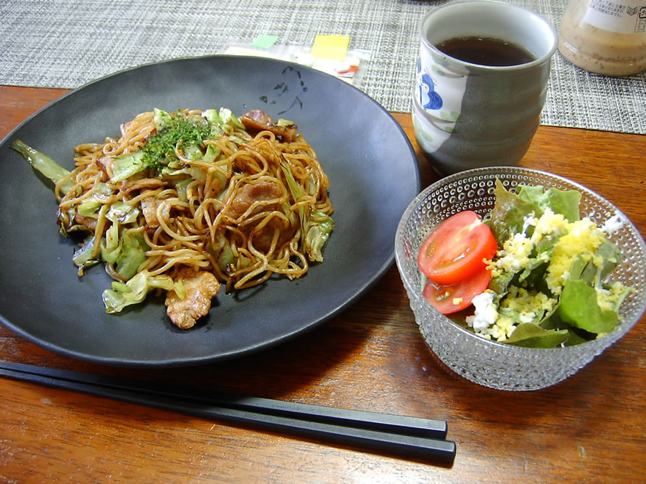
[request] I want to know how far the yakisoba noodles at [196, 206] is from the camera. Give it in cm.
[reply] Roughly 43.6cm.
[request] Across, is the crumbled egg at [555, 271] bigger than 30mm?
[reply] Yep.
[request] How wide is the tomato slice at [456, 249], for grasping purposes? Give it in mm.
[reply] Roughly 40mm.
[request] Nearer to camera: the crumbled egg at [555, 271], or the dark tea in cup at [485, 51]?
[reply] The crumbled egg.
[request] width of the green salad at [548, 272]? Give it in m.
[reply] Roughly 0.076m.
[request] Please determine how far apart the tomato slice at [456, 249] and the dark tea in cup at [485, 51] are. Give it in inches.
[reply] Roughly 5.6in.
